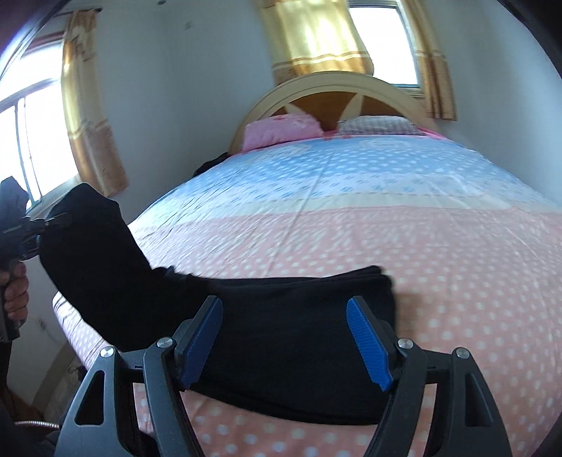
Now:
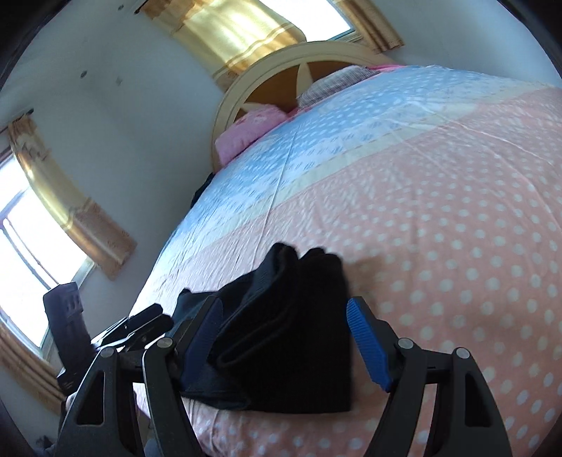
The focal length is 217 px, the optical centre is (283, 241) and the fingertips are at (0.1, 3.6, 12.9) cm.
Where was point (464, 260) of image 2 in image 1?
[483, 319]
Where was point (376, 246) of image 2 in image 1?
[416, 285]
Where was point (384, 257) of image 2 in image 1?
[424, 296]
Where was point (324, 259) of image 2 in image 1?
[383, 280]
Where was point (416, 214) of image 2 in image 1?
[451, 271]
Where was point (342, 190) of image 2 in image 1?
[383, 225]
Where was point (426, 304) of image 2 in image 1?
[453, 343]
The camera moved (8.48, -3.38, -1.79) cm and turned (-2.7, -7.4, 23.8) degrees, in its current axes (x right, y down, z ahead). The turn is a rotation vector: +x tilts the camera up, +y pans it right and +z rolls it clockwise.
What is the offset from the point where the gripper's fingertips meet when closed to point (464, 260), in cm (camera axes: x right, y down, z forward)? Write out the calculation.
Match in image 1: (483, 319)
Lens distortion: too large to triangulate
Estimated depth ≈ 12.5 cm
Right of the camera ≈ 14.2 cm
Down from the camera ≈ 1.5 cm
From the fingertips = (right, down, depth) - fingertips = (14.2, 1.5, 12.5) - (0.1, 3.6, 12.9) = (14.1, -2.1, -0.4) cm
Between the fingers? no
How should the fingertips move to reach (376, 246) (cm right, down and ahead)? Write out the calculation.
Match in image 1: (416, 285)
Lens distortion: too large to triangulate
Estimated depth ≈ 20.0 cm
Right of the camera ≈ 9.1 cm
Down from the camera ≈ 0.5 cm
From the fingertips = (right, down, depth) - fingertips = (9.1, 0.5, 20.0) - (0.1, 3.6, 12.9) = (9.0, -3.1, 7.1) cm
Between the fingers? no
